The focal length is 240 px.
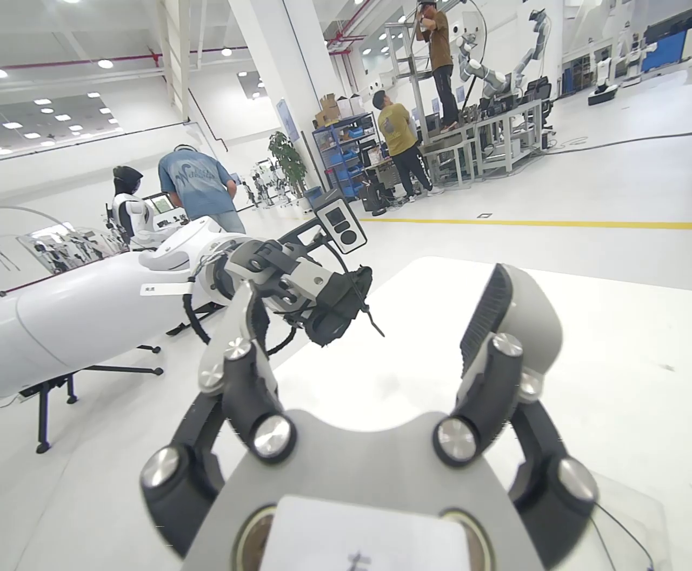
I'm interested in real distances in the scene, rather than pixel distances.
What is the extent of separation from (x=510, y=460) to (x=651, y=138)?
4.510 m

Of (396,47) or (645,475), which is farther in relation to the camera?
(396,47)

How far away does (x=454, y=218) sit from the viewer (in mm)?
2809

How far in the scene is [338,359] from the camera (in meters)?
0.495

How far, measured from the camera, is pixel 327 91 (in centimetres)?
454.1

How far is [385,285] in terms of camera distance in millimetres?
697

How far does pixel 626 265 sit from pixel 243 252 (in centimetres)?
201.3

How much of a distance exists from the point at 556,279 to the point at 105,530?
6.418 ft

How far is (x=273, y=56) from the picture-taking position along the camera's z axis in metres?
4.034

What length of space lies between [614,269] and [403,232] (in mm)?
1892

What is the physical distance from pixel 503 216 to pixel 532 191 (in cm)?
66.4

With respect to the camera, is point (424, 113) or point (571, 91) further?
point (571, 91)

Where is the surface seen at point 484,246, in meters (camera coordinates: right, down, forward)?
(1.021, -0.180, 2.088)

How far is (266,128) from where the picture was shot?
6.418 m

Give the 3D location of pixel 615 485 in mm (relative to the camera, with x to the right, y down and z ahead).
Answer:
(241, 212, 231)

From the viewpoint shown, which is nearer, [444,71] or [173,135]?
[444,71]

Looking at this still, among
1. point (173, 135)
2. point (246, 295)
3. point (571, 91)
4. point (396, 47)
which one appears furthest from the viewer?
point (173, 135)

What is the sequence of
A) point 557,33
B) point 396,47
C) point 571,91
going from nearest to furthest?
point 396,47, point 557,33, point 571,91

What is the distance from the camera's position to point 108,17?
419.1 centimetres

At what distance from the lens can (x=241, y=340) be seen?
0.084 meters

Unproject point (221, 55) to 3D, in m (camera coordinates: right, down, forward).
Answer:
(-3.400, -4.955, 5.663)

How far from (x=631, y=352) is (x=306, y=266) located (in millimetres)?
454

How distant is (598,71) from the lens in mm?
4623
